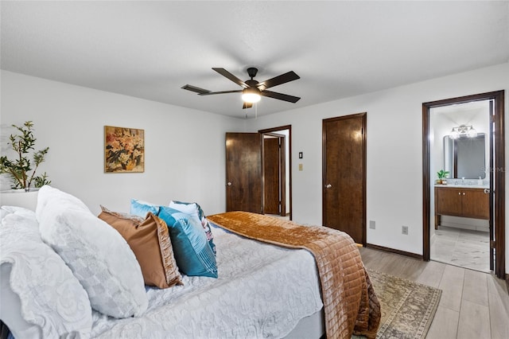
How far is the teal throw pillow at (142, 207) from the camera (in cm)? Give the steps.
Endpoints: (130, 205), (158, 212)
Actual size ≈ 21.3 cm
Size in the image = sqrt((158 - 130)^2 + (212 - 205)^2) = 29 px
Focal length ≈ 240 px
Distance = focal length * actual size / size in the image = 240 * 21.3 / 29 = 176.3 cm
